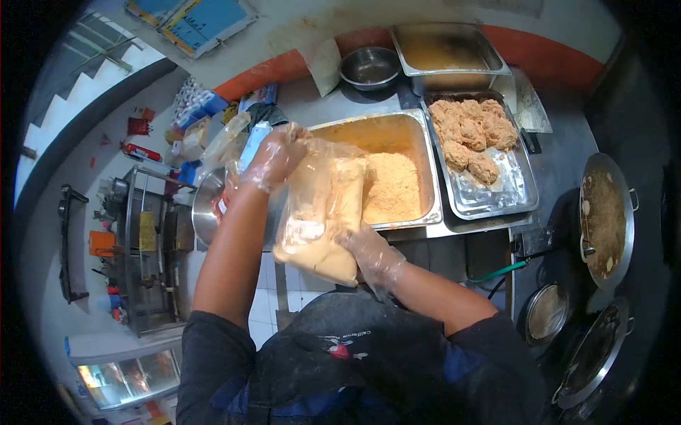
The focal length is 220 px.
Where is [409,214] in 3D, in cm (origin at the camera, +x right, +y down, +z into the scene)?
(15.8, 0.2, 54.1)

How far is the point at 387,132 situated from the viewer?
0.517 m

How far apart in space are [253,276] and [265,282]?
1388 mm

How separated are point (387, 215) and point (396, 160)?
155mm

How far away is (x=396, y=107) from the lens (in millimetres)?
604

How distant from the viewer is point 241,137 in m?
0.685

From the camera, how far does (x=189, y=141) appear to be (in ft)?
5.624

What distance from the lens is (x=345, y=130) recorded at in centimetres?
51.1

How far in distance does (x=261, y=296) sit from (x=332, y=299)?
1.427 meters

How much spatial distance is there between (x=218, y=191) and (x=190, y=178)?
5.663ft

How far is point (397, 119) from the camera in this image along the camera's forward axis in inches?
18.40

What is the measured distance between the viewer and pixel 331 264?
1.065 ft

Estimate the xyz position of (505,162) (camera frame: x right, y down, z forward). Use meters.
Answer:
(0.453, -0.146, 0.490)

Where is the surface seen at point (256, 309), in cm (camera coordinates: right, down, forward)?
(-75.3, 79.1, 156.5)

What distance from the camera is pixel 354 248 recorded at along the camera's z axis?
0.321 m

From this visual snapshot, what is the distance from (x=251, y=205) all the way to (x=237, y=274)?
0.103 metres

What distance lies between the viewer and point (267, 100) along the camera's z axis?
706 mm
